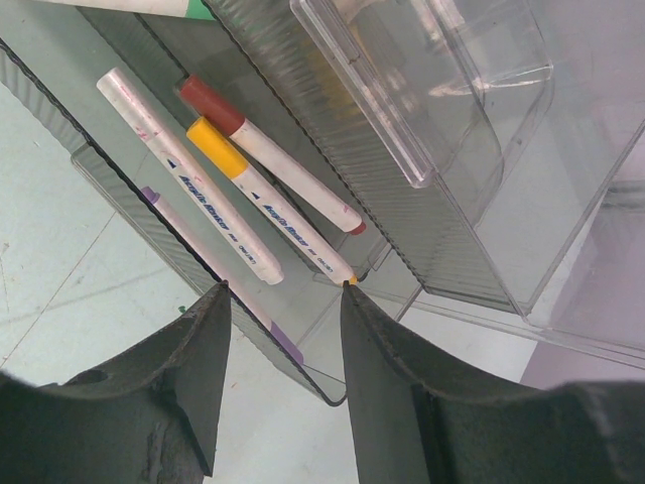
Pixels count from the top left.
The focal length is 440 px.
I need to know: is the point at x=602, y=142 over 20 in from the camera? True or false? False.
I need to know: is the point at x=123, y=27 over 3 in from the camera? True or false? True.
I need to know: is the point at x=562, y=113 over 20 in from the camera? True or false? False.
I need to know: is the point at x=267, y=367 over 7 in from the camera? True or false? True.
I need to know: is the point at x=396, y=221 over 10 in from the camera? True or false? False.
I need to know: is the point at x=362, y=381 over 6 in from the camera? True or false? False.
